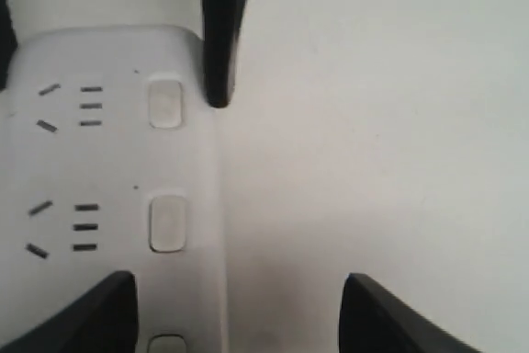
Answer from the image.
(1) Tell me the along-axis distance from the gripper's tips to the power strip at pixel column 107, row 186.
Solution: 3.9 cm ahead.
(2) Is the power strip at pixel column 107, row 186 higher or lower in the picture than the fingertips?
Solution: In the picture, the power strip at pixel column 107, row 186 appears higher than the fingertips.
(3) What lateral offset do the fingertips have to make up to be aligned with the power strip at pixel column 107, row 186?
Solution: I'd say 4.2 cm left.
